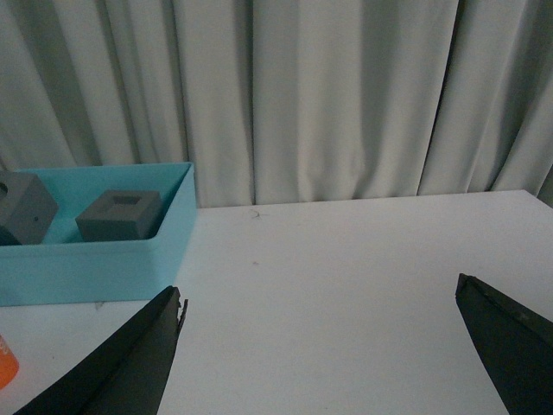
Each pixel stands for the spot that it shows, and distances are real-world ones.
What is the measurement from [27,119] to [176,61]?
0.857ft

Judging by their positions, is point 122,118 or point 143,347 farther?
point 122,118

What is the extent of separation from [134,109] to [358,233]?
42.2cm

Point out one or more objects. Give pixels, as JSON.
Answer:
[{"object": "orange cylinder", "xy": [5, 364]}, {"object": "blue box", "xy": [87, 260]}]

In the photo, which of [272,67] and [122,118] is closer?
[272,67]

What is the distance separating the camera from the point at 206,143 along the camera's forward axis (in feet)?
1.940

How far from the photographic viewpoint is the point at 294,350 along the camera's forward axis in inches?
15.36

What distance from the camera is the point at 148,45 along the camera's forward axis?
491mm

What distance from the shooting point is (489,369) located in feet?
0.289

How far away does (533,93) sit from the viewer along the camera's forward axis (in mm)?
578

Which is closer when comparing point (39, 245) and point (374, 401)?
point (374, 401)

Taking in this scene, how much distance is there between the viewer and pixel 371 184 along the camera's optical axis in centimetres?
66.6

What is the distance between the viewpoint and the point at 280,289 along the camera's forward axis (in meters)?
0.477

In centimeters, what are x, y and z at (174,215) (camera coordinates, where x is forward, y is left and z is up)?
(48.1, 14.3, -0.6)

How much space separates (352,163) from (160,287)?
1.318ft

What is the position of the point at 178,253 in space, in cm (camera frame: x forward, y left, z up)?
(51.1, 14.6, -6.3)

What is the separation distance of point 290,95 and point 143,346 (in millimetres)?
521

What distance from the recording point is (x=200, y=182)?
2.067ft
